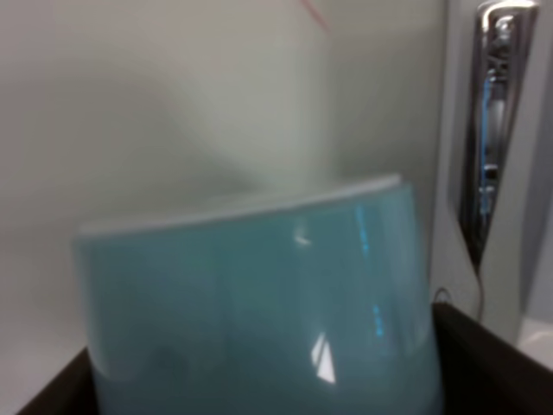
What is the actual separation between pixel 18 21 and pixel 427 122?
16.1 centimetres

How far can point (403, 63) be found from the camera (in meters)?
0.201

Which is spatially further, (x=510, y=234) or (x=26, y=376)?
(x=26, y=376)

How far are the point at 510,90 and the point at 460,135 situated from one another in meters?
0.024

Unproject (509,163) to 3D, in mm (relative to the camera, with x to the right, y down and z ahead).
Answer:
(67, -14, 154)

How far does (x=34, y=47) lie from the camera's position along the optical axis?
0.660 feet

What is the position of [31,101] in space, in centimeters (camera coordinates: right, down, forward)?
(-9.6, -4.2, 20.4)

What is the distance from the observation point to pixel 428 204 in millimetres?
206

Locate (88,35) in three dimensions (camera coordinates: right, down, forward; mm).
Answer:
(-73, -66, 200)

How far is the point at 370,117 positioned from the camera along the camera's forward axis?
204 millimetres

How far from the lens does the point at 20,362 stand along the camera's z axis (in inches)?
8.84

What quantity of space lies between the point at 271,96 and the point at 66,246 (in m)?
0.102

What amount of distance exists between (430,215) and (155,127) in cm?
11.2

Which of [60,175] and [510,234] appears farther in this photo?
[60,175]

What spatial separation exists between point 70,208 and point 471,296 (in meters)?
0.153

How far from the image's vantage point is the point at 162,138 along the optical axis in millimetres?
205

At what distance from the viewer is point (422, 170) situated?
0.677 ft

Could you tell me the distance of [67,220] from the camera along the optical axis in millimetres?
210

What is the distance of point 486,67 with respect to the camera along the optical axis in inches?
6.31

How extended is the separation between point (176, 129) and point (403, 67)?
91mm
